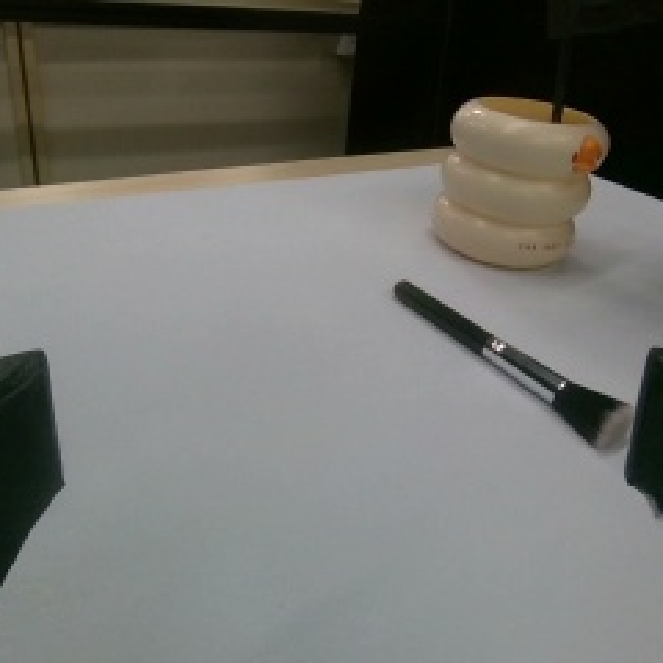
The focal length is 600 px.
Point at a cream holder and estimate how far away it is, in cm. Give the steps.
Position in the image: (523, 158)
Opposite edges: (445, 164), (587, 200)
Apparent span = √((587 − 445)² + (200 − 164)²) = 146 px
Actual span ≈ 9.5 cm
Depth = focal length × actual span ÷ apparent span = 600 × 9.5 ÷ 146 = 39.0 cm
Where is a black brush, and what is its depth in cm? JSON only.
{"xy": [598, 415], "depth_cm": 26.3}
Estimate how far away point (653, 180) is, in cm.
105.2
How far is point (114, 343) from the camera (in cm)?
29.5
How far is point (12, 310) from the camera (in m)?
0.311
